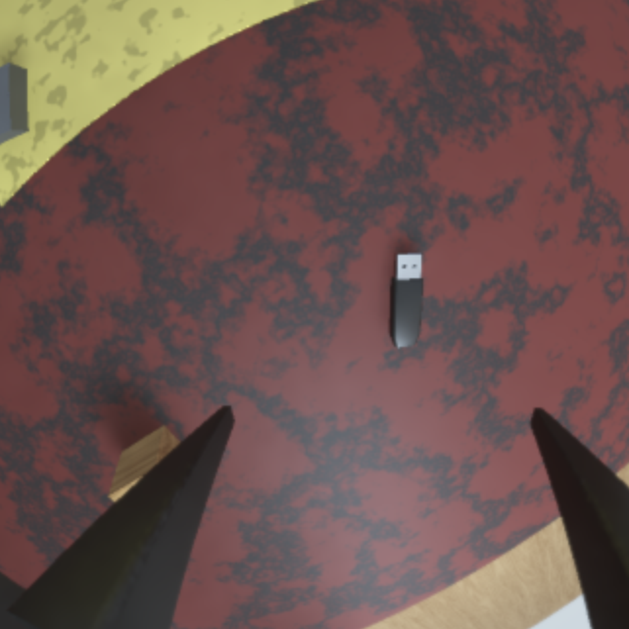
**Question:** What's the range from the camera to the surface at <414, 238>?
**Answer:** Depth: 18 centimetres.

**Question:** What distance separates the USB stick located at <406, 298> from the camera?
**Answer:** Its depth is about 18 centimetres.

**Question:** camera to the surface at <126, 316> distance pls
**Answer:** Its depth is about 17 centimetres.

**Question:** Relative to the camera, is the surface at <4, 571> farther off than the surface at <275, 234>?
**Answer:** yes

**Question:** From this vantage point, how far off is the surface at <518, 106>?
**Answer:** 16 centimetres or so.

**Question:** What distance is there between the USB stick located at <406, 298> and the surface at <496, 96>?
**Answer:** About 11 centimetres.

